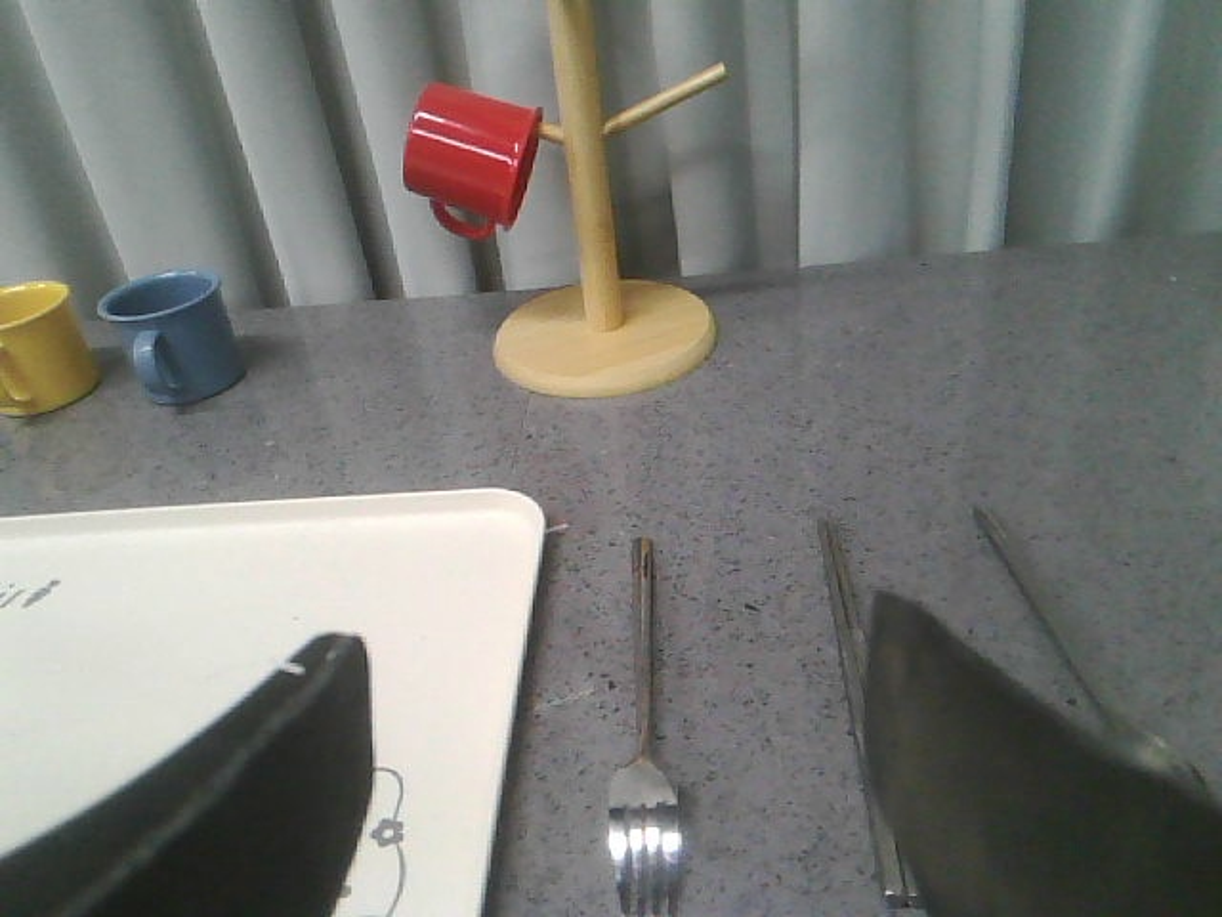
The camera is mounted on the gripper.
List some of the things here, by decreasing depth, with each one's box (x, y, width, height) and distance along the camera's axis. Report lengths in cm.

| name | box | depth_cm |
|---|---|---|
| gray curtain | [0, 0, 1222, 308] | 67.4 |
| wooden mug rack | [495, 0, 231, 397] | 61.0 |
| blue mug | [97, 269, 147, 136] | 59.1 |
| red mug | [403, 82, 139, 157] | 53.3 |
| white tray | [0, 489, 544, 428] | 43.0 |
| silver fork | [607, 539, 77, 378] | 32.1 |

